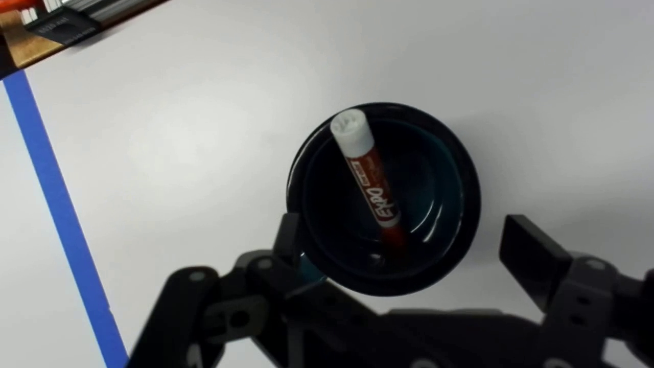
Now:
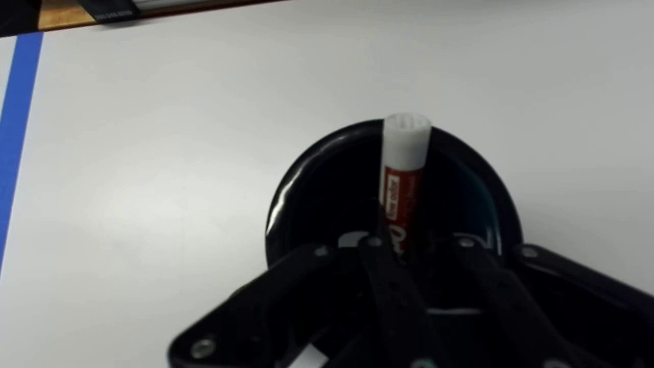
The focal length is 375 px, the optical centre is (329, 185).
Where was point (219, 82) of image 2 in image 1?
[201, 75]
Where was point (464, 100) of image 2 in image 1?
[425, 34]
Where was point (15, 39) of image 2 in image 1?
[2, 82]
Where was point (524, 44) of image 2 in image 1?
out of view
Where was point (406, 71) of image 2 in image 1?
[367, 17]
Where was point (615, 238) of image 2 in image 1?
[571, 130]
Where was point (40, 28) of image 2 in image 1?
[18, 66]
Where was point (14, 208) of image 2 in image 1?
[83, 229]
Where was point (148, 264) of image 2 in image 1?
[205, 245]
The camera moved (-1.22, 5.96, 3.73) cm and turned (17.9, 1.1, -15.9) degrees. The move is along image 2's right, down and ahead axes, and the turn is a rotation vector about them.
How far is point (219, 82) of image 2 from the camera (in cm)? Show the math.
Match in image 1: (201, 75)
Lens distortion: small
Without the rotation = (201, 75) rotated by (-17.9, -1.1, 15.9) degrees = (218, 163)
Parallax in y = 163 - 82 = 81 px
Pixels from centre = 163 - 185 = -22 px
Depth = (focal length * move down - pixels from centre * move ahead) / parallax = (375 * 5.96 - (-22) * 3.73) / 81 = (2235 - (-82.06)) / 81 = 2317.06 / 81 = 28.6 cm
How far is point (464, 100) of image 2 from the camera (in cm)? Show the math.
Match in image 1: (425, 34)
Lens distortion: small
Without the rotation = (425, 34) rotated by (-17.9, -1.1, 15.9) degrees = (432, 186)
Parallax in y = 186 - 100 = 86 px
Pixels from centre = 186 - 185 = 1 px
Depth = (focal length * move down - pixels from centre * move ahead) / parallax = (375 * 5.96 - 1 * 3.73) / 86 = (2235 - 3.73) / 86 = 2231.27 / 86 = 25.9 cm
